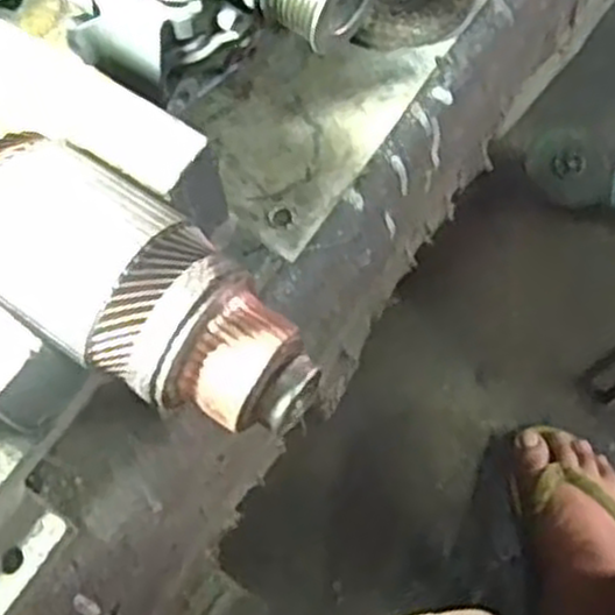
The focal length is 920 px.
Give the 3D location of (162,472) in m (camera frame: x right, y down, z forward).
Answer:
(-0.067, 0.074, 0.440)

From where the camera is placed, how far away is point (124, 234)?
1.182 ft

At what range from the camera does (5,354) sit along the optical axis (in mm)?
359

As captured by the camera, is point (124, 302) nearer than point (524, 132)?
Yes

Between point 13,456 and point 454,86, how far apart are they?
30.9 cm

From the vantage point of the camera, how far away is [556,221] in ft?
3.384

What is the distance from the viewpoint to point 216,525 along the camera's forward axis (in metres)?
0.519

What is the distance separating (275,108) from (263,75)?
26 mm

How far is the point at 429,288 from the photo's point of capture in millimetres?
1035

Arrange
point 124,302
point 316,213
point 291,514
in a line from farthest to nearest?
point 291,514 > point 316,213 > point 124,302

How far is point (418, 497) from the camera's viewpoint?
98.7 cm

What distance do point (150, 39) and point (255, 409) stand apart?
191 mm

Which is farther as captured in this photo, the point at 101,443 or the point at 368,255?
the point at 368,255

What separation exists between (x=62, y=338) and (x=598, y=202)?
31.26 inches

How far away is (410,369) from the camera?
1.020m

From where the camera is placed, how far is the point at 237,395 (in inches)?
14.02

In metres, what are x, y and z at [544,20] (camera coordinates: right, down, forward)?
(0.159, -0.193, 0.602)

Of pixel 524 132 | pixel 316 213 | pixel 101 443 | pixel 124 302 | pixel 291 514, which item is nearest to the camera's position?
pixel 124 302

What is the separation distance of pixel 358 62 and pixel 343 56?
1.0cm

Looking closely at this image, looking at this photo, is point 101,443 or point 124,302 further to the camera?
point 101,443

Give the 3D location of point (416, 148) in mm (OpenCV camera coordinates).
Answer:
(61, -90, 515)

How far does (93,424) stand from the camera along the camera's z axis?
440 millimetres

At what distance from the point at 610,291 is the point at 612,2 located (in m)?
0.387
